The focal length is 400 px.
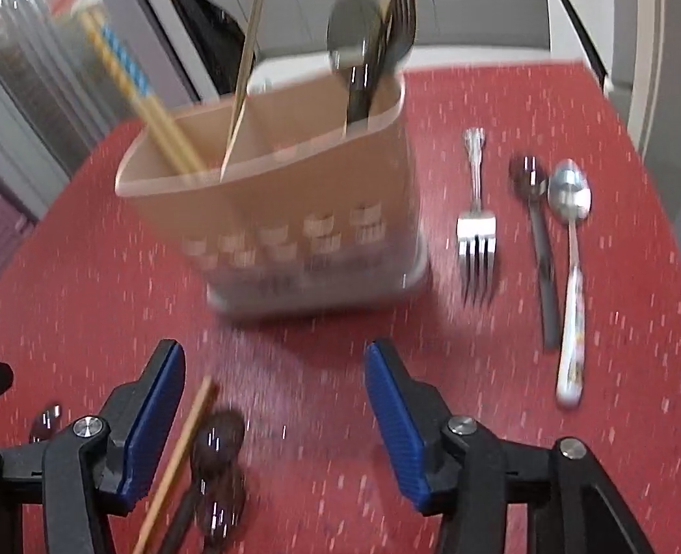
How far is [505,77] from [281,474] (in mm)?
442

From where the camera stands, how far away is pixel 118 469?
0.217 ft

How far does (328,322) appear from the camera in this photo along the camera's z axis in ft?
0.86

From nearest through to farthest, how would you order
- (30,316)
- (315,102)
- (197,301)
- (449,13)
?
(315,102)
(197,301)
(30,316)
(449,13)

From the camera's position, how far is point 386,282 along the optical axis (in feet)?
0.79

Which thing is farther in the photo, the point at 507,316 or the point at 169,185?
the point at 507,316

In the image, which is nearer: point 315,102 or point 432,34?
point 315,102

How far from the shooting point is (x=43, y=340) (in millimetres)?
314

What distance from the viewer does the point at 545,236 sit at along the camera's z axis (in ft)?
0.82

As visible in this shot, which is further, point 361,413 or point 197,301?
point 197,301

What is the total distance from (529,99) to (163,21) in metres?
0.52

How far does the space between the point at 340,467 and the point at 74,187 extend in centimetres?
56.1

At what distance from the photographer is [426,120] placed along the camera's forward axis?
37.2cm

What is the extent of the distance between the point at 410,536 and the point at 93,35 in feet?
1.13

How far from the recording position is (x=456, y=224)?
11.16 inches

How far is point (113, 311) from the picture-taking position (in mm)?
314

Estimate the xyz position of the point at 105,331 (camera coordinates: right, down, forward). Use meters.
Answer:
(-0.200, 0.050, 0.302)

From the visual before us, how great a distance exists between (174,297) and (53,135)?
3.194 feet

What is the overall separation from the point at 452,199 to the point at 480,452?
0.823 feet

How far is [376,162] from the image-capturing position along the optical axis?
0.559 ft

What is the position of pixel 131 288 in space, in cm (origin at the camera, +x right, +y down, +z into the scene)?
(-18.8, 1.2, 32.7)

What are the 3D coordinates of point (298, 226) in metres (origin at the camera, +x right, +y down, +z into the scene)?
(-0.021, -0.025, 0.198)

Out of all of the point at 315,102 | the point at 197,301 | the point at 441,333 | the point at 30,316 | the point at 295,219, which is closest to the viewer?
the point at 295,219
